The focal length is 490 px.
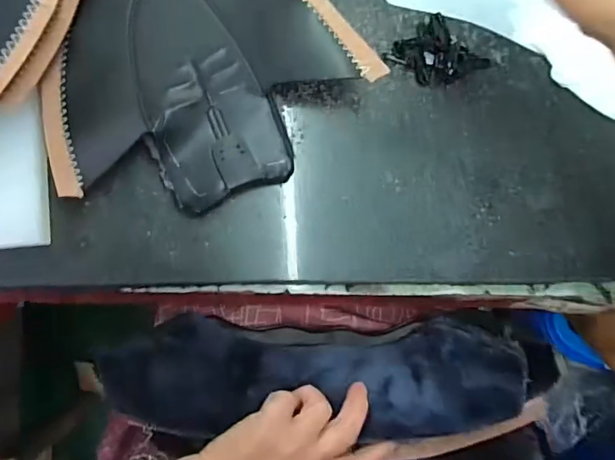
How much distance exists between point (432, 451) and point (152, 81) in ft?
1.167

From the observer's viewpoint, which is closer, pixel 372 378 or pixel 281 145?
pixel 281 145

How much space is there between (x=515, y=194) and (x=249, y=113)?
22.2 cm

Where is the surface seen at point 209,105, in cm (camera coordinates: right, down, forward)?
(-7.4, -9.4, 35.9)

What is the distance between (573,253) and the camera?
0.411 metres

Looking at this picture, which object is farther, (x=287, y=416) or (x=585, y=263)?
(x=585, y=263)

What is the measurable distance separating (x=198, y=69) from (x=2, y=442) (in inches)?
29.78

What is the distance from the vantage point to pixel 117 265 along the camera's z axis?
348mm

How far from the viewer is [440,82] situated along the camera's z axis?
0.406 m

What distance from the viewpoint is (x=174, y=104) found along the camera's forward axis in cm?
35.0

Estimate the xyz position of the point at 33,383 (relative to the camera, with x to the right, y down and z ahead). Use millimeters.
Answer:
(-676, 377, 1171)

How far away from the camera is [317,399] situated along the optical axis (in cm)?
36.4

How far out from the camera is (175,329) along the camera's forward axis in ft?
1.330

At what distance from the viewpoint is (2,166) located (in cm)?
30.6

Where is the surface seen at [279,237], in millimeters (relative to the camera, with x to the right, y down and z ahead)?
(-23, 5, 383)

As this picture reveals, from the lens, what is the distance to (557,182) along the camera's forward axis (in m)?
0.416

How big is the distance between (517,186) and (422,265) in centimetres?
10.2

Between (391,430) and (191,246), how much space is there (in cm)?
20.2

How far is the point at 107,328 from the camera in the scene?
1.252 meters

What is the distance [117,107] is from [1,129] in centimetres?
7.8

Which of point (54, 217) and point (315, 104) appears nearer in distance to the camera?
point (54, 217)
